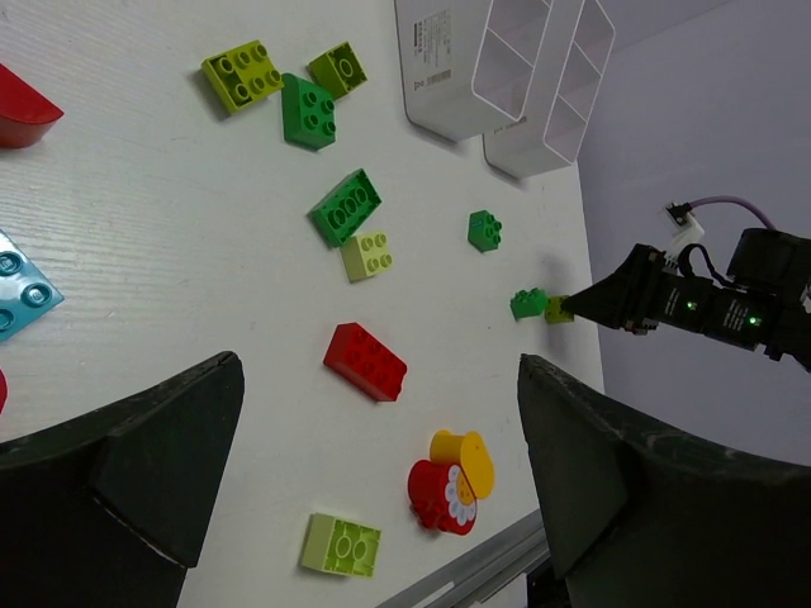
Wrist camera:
Starting at the lime brick at [243, 76] in the picture, which direction, right or left, leads horizontally to the small green four-stud brick at [483, 227]?
A. right B. left
Answer: A
Which sits closer to the frame's right border: the small green four-stud brick at [483, 227] or the lime brick at [243, 76]?
A. the lime brick B. the small green four-stud brick
Answer: B
Switching sharp focus from the small green four-stud brick at [483, 227] to the lime brick at [243, 76], should the focus distance move farther or nearer?
A. farther B. nearer
Answer: B
